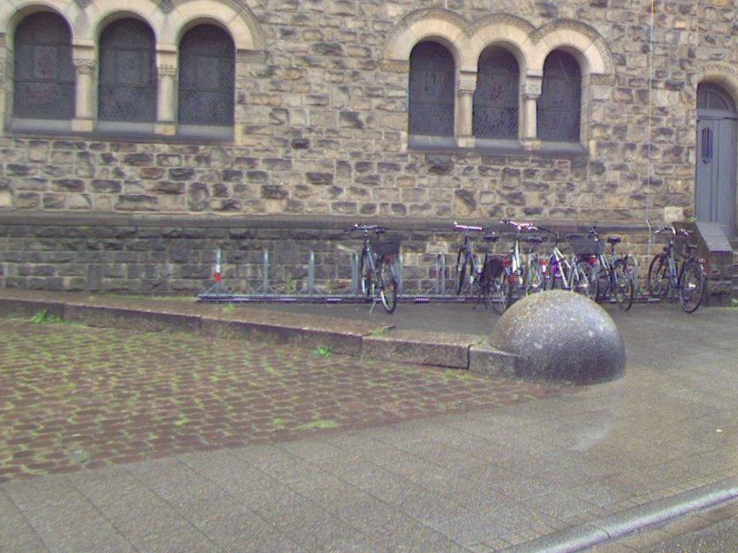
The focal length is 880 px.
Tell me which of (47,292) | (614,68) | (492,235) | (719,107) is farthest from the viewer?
(719,107)

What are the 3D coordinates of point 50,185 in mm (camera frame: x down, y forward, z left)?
(-1180, 12309, 4121)

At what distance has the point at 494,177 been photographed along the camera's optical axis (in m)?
13.0

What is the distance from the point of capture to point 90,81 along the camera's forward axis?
1251 centimetres

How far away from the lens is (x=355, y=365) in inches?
310

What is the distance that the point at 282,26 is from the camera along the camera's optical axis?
491 inches

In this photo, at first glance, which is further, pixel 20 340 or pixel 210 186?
pixel 210 186

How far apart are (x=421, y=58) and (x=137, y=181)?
4383mm

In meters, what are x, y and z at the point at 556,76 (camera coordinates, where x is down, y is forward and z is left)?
(-3.05, 13.46, -2.95)

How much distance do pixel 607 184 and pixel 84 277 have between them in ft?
24.9

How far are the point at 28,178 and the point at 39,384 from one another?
6098 millimetres

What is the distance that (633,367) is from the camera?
794 centimetres

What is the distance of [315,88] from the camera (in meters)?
12.6

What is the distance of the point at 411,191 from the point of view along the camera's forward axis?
12.9 m

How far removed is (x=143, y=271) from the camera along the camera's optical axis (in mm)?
12385

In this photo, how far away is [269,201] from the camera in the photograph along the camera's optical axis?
41.6ft

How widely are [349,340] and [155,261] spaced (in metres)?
4.94

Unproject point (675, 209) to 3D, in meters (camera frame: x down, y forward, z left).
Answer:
(-1.01, 13.42, -4.88)

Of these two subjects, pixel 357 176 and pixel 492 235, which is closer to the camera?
pixel 492 235

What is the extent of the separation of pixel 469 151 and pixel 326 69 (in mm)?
2350

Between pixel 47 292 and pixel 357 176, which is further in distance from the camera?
pixel 357 176

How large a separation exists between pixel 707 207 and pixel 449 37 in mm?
5729

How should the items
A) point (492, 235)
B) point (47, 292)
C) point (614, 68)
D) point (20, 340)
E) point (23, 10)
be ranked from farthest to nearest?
1. point (614, 68)
2. point (23, 10)
3. point (492, 235)
4. point (47, 292)
5. point (20, 340)
